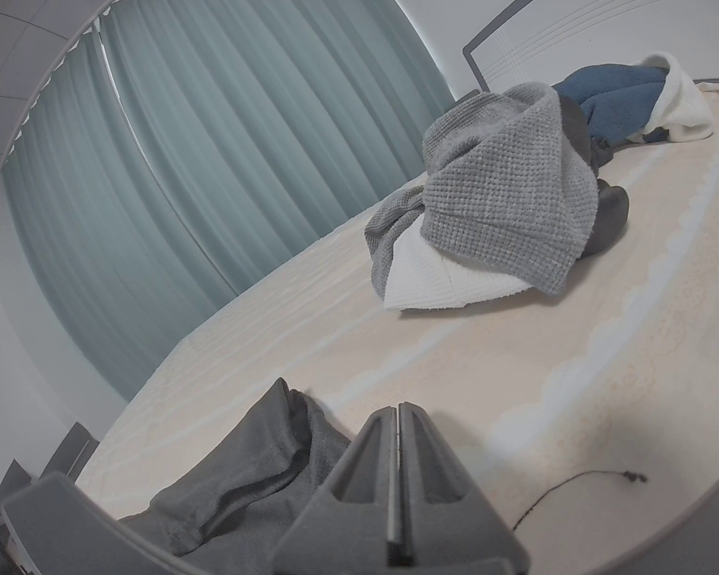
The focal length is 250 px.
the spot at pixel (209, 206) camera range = 1.227 metres.
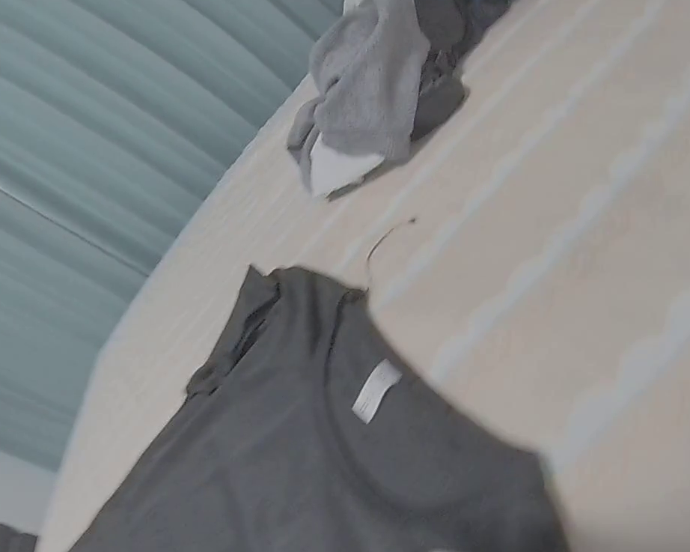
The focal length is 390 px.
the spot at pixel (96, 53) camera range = 1.193 metres.
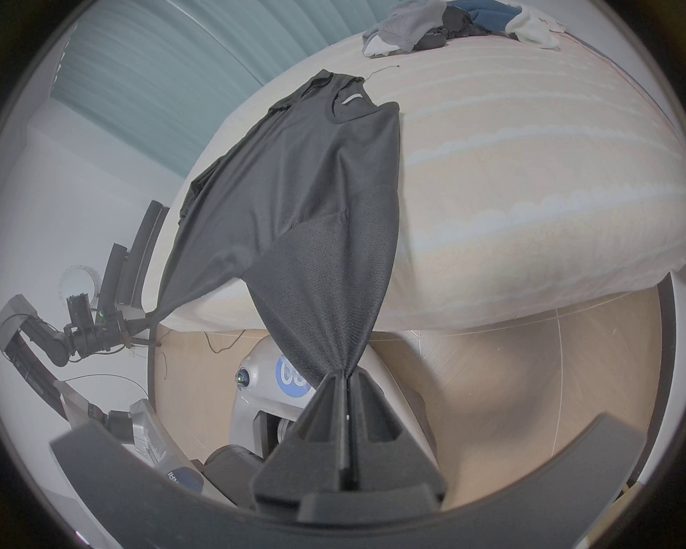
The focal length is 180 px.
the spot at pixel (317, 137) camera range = 0.212 metres.
